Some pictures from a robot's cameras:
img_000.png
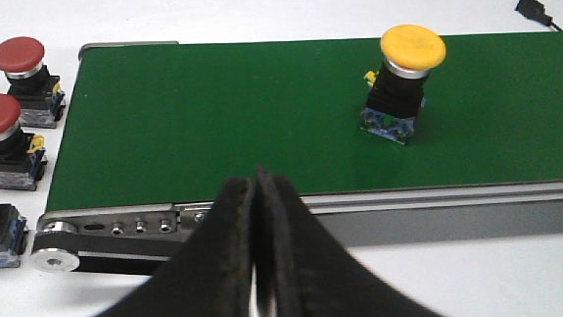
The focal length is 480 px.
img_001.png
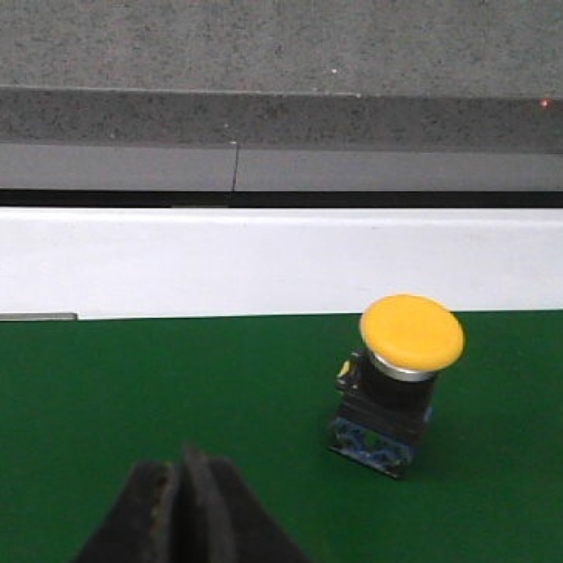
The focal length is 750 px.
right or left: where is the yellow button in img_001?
right
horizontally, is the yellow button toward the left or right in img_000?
right
